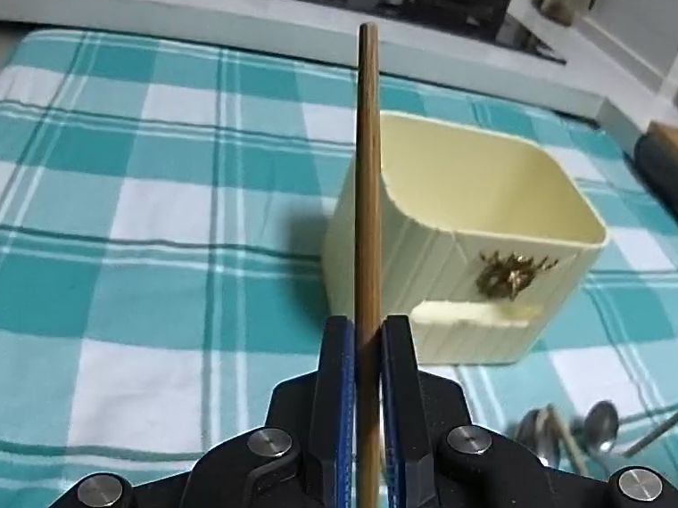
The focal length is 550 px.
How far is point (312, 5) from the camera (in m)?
0.755
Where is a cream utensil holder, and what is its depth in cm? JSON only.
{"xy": [462, 292], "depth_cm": 32.7}
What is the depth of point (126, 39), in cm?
61.1
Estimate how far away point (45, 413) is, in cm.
25.4
